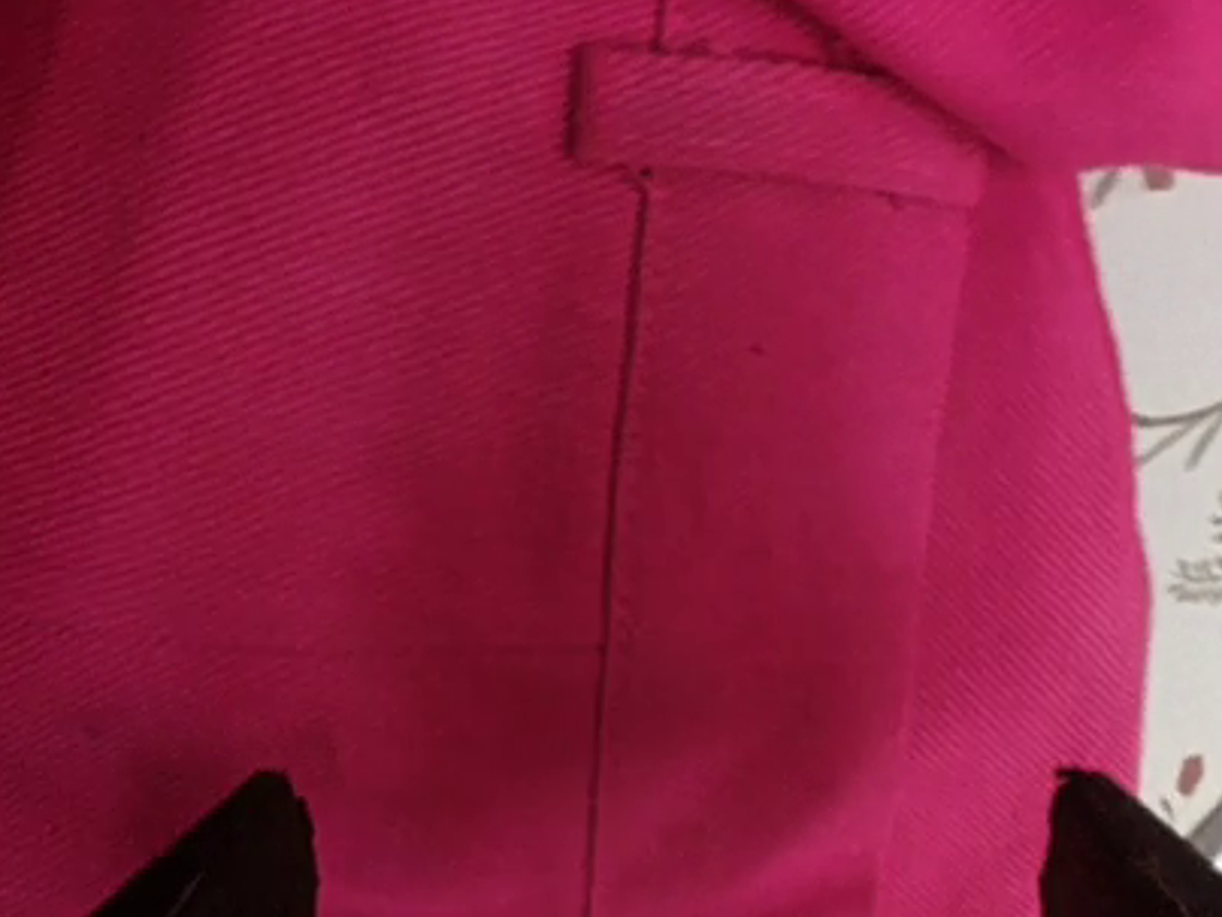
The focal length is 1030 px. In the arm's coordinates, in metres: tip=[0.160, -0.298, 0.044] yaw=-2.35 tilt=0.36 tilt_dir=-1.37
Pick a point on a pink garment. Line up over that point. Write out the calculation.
Pink garment: at (370, 307)
Where the gripper would land: (644, 736)
Gap right in the image ~ -0.028 m
Gap up in the image ~ 0.051 m
Image right, in the arm's axes = (cos(yaw), sin(yaw)) = (cos(-2.35), sin(-2.35)) = (-0.703, -0.711)
Image up, in the arm's axes = (-sin(yaw), cos(yaw)) = (0.711, -0.703)
Move = gap right * image right + gap up * image up = -0.028 * (-0.703, -0.711) + 0.051 * (0.711, -0.703) = (0.056, -0.016) m
New position = tip + move = (0.160, -0.298) + (0.056, -0.016) = (0.216, -0.314) m
Length of the move = sqrt(0.056**2 + (-0.016)**2) = 0.058 m
Already lined up (within 0.02 m)? 0.058 >= 0.02, so no
